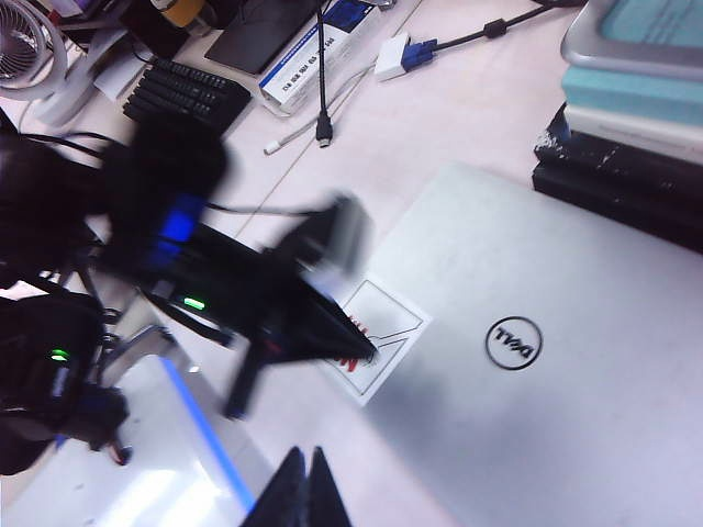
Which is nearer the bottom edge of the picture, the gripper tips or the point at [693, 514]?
The point at [693, 514]

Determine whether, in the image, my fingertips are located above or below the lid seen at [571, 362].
Below

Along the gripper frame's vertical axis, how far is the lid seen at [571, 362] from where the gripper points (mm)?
151 millimeters down

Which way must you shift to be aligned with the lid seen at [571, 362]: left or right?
Right

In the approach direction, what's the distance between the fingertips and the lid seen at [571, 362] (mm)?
192 millimeters

